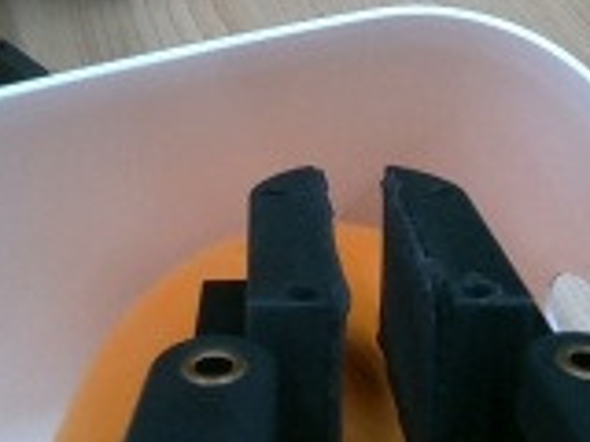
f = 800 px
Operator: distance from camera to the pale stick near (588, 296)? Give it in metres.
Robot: 0.167m
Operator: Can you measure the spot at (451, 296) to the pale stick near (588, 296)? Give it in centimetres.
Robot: 10.0cm
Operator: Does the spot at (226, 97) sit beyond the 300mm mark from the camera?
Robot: no
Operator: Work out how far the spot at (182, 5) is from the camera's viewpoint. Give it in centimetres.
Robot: 36.5cm
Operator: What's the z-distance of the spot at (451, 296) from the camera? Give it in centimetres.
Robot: 7.8cm
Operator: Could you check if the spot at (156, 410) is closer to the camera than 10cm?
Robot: yes
